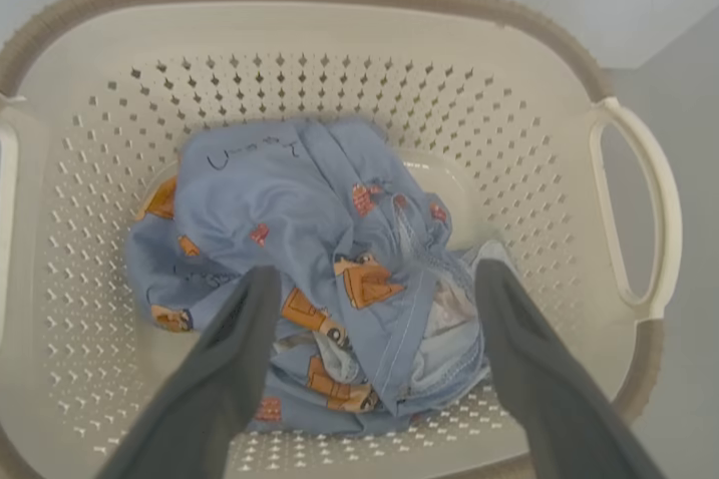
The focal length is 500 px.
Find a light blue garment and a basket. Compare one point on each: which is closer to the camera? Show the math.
Light blue garment: at (300, 200), depth ≈ 26.6 cm
Basket: at (162, 57), depth ≈ 24.0 cm
Comparison: 24.0 < 26.6
Closer to the camera: basket
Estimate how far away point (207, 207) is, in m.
0.27
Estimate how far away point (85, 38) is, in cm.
20.6
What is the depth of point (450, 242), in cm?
32.7
